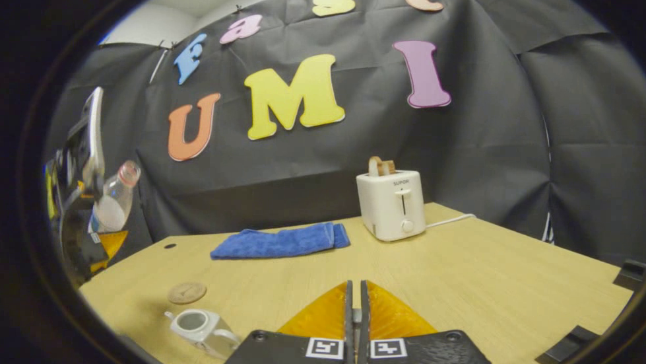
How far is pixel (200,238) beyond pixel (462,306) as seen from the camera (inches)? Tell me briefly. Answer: Approximately 23.2 inches.
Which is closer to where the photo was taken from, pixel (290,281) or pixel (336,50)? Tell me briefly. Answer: It looks like pixel (290,281) is nearer.
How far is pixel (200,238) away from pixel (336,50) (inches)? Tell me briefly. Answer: It comes to 39.2 inches.
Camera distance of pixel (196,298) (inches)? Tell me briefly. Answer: Approximately 11.3 inches.
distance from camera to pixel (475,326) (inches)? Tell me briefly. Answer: It's roughly 5.4 inches from the lens.
